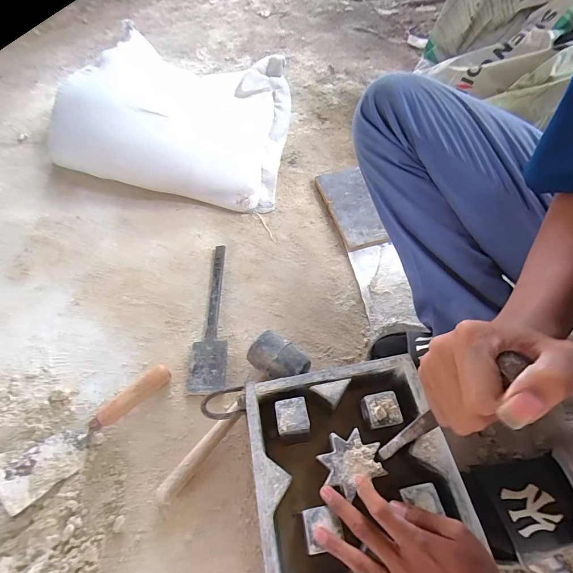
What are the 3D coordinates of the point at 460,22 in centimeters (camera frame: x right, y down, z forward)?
(46.7, -70.7, 86.9)

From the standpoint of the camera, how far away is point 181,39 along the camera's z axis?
4.141 ft

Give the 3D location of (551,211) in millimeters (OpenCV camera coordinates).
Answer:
(269, -77, 331)

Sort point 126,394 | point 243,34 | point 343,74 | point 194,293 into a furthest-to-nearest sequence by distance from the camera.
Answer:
point 243,34 → point 343,74 → point 194,293 → point 126,394

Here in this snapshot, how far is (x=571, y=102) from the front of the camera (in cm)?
27.3

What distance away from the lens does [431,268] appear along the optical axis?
50.4cm

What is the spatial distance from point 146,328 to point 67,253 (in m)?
0.308

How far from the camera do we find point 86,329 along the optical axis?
0.650 metres

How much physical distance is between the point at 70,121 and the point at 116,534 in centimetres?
87.4

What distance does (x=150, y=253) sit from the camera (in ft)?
2.424

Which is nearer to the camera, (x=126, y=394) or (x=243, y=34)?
(x=126, y=394)

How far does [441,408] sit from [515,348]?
72 mm

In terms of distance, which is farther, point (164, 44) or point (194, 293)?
point (164, 44)

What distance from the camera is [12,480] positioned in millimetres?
460

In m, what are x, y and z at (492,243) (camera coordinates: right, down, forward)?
(0.294, -0.061, 0.464)

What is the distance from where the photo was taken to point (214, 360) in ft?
1.905

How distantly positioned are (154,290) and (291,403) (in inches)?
16.21

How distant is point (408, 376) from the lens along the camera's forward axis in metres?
0.428

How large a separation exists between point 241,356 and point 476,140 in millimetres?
488

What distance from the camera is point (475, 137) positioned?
43.0 centimetres

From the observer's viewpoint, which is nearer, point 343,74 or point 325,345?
point 325,345

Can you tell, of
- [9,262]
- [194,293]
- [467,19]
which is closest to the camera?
[194,293]

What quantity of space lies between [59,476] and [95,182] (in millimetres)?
703
